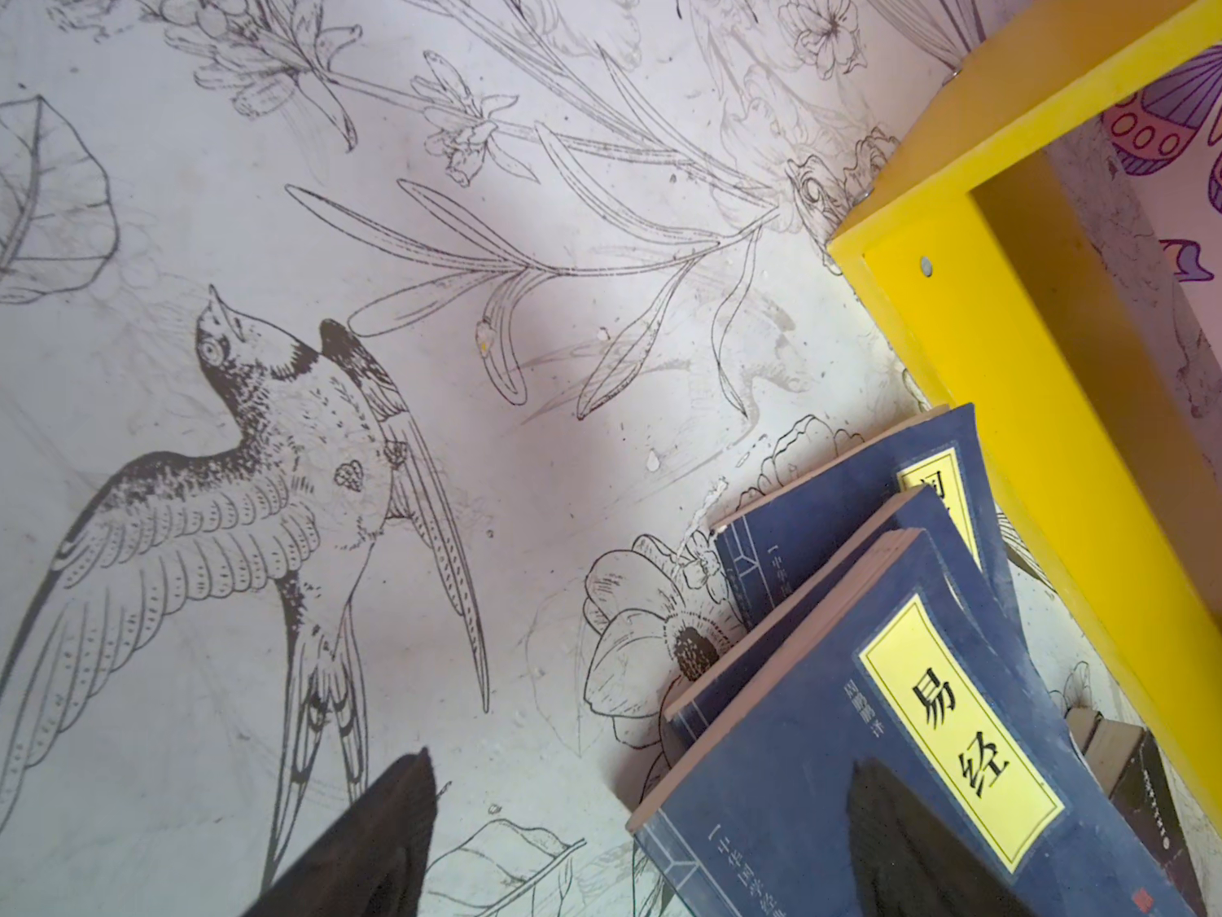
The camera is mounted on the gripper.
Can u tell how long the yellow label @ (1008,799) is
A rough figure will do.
It's 90 mm long.
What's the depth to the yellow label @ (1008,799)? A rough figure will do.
Close to 192 mm.
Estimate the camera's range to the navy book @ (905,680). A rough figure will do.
It's 187 mm away.
